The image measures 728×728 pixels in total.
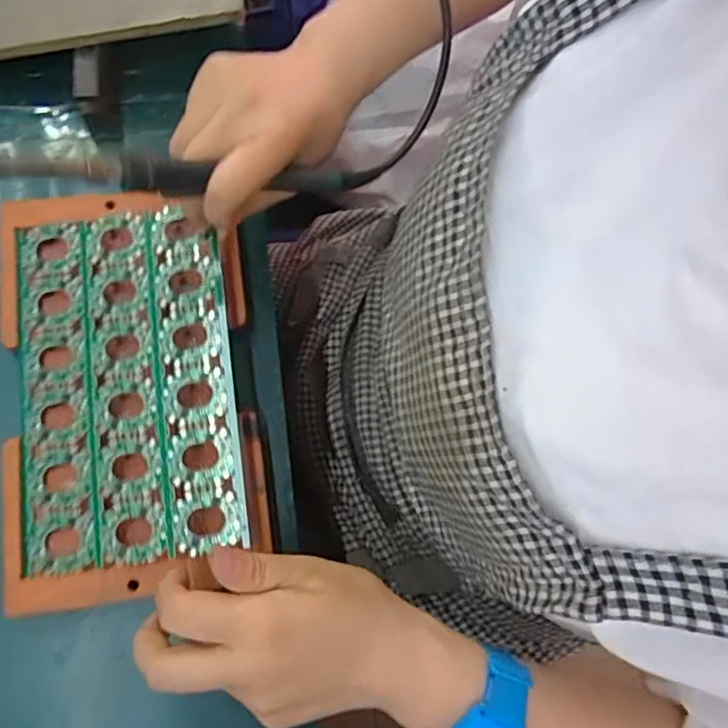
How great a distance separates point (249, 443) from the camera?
34.0cm

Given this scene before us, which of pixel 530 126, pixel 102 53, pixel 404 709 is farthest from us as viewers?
pixel 102 53

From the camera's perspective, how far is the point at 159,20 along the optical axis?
1.232ft

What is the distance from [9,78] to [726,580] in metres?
0.475

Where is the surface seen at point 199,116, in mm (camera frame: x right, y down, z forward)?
(-84, -124, 304)

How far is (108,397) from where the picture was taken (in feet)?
1.065

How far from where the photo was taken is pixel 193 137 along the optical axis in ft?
0.999

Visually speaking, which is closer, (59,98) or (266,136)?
(266,136)

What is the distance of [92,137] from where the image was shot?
15.46 inches

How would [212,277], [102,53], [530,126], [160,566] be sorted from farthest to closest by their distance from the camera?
[102,53] > [212,277] > [160,566] > [530,126]

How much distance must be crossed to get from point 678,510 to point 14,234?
36.5 centimetres

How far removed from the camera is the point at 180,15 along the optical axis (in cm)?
37.8

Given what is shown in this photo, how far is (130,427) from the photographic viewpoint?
0.321 m

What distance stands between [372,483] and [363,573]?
11.6 cm

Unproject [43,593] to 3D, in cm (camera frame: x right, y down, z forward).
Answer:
(-16.6, 11.9, 29.7)

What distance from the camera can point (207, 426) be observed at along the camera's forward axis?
0.321 m

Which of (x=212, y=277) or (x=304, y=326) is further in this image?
(x=304, y=326)

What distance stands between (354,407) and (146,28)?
0.274 metres

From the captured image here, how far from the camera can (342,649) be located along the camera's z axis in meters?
0.275

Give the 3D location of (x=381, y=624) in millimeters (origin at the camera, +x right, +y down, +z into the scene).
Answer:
(8, 124, 285)

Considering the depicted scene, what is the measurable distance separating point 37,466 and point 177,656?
0.447ft

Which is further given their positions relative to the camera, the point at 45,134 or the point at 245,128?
the point at 45,134

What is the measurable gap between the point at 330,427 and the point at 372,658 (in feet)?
0.642
